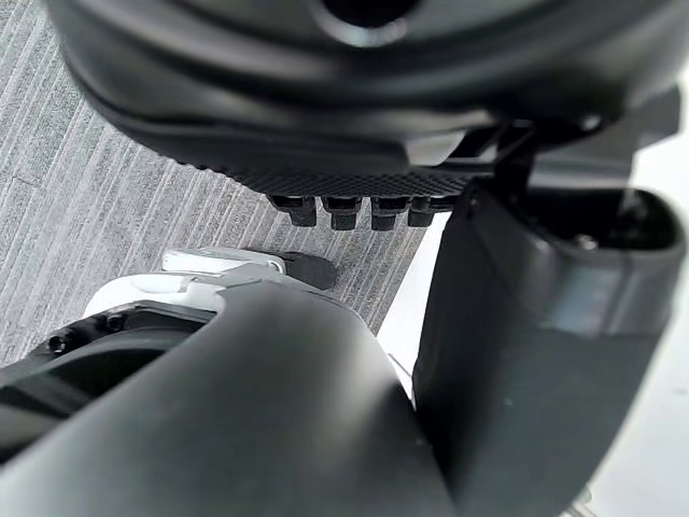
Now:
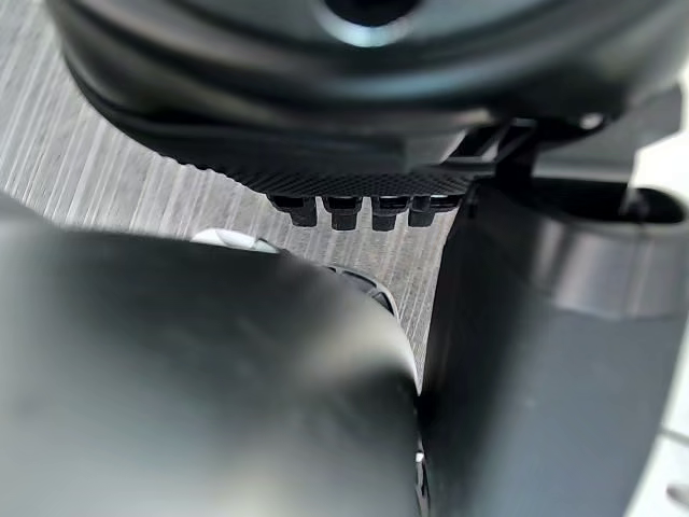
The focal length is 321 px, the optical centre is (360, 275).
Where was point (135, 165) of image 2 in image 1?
[58, 96]
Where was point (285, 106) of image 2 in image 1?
on the gripper
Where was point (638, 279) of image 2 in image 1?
moved
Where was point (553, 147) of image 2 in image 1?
on the gripper
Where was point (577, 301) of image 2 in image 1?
moved
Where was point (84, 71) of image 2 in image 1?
on the gripper
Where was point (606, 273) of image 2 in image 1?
moved
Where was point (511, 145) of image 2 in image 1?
on the gripper
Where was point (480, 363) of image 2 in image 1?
on the gripper
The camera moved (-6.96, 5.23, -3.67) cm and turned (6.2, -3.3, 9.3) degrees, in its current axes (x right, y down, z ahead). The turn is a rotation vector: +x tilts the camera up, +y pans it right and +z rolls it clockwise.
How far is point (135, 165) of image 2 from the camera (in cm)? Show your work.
Same point in image 1: (58, 96)
Lens distortion: too large to triangulate
Depth ≈ 57.4 cm
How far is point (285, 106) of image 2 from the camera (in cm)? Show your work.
Same point in image 1: it moves with the camera, so can't triangulate
Depth ≈ 5.0 cm
